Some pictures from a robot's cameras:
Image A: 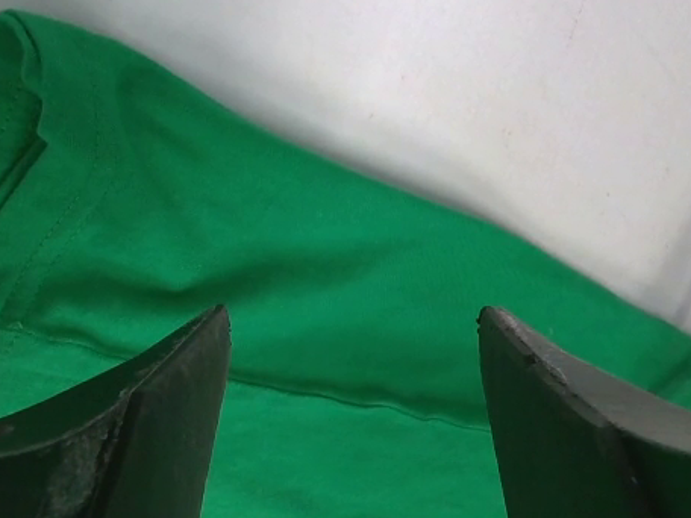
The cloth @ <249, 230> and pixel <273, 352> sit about 53 mm from each other.
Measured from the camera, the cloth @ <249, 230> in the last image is 213 mm away.
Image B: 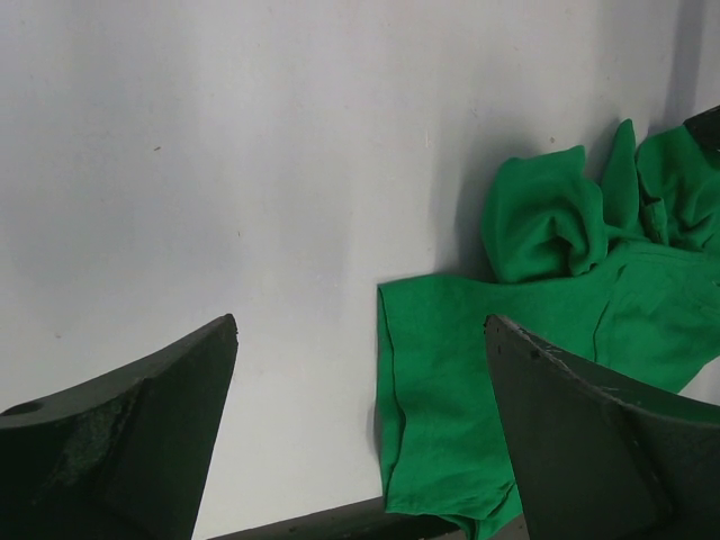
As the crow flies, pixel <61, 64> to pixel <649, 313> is 420 mm.
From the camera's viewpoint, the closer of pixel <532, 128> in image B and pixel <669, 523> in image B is pixel <669, 523> in image B.
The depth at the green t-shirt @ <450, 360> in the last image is 288 mm.
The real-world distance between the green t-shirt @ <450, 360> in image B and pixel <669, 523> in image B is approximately 226 mm.
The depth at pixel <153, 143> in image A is 178 mm.
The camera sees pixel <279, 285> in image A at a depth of 226 mm.
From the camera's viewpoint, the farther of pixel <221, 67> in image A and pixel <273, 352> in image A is pixel <273, 352> in image A.
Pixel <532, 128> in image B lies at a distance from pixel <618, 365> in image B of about 204 mm.
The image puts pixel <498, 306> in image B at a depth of 287 mm.
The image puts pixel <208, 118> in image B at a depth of 216 mm.
